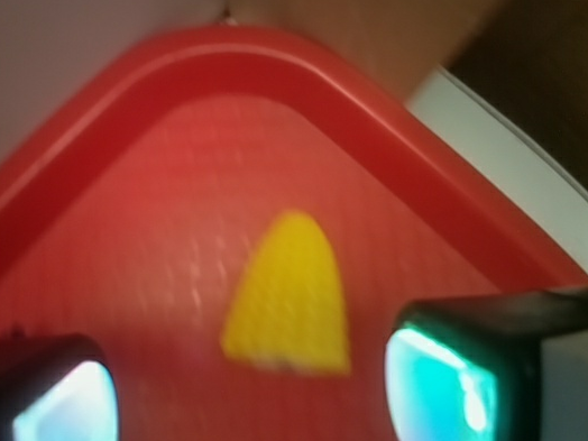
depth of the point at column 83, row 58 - 9.8 centimetres
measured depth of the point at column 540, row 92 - 14.8 centimetres
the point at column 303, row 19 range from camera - 11.5 centimetres
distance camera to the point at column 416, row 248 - 12.8 centimetres
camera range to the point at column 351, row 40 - 11.1 centimetres
